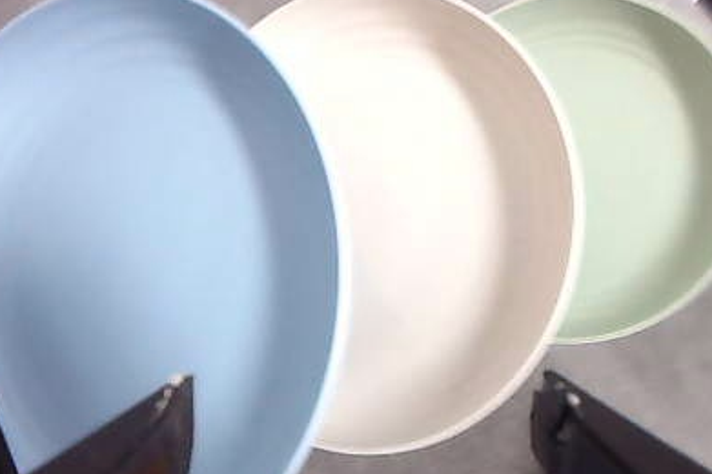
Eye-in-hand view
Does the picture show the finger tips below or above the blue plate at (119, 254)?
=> Below.
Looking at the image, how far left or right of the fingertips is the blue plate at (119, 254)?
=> 9.2cm to the left.
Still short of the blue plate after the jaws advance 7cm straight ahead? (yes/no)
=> Yes.
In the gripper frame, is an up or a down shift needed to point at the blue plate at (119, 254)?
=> Down.
